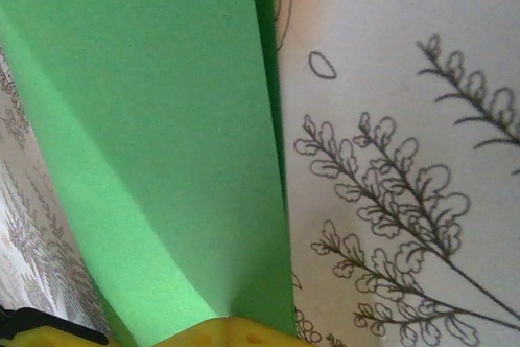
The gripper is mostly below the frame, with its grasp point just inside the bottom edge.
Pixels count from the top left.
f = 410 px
Say how far the tool tip is from the green paper at [127, 30]. Tell me briefly.

Something like 70 mm.

